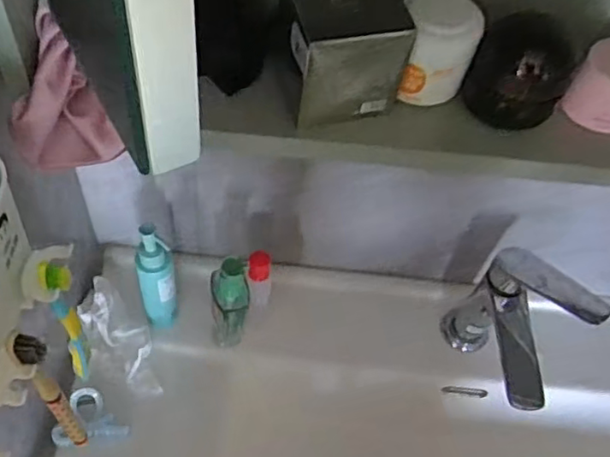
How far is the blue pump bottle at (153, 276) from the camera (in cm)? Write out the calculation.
Opposite edges: (147, 224), (164, 328)
Real size ≈ 11.3 cm
Size in pixels = √((164 − 147)² + (328 − 224)²) = 105 px
Focal length ≈ 610 px
Distance from the camera = focal length × real size / size in pixels = 610 × 11.3 / 105 = 65.6 cm
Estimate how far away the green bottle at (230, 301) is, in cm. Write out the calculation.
Opposite edges: (226, 257), (235, 344)
Real size ≈ 9.3 cm
Size in pixels = √((235 − 226)² + (344 − 257)²) = 87 px
Distance from the camera = focal length × real size / size in pixels = 610 × 9.3 / 87 = 65.2 cm
